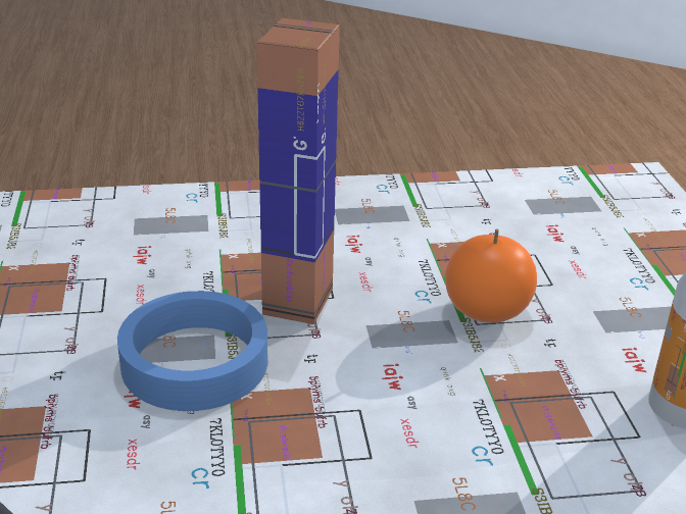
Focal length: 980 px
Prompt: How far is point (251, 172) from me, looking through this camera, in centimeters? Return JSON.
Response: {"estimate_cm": 234.3}

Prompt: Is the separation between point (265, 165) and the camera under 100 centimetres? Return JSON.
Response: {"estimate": true}

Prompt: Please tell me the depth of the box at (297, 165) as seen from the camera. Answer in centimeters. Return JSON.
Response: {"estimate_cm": 61.4}

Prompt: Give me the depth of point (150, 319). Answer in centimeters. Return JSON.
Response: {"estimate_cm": 64.7}

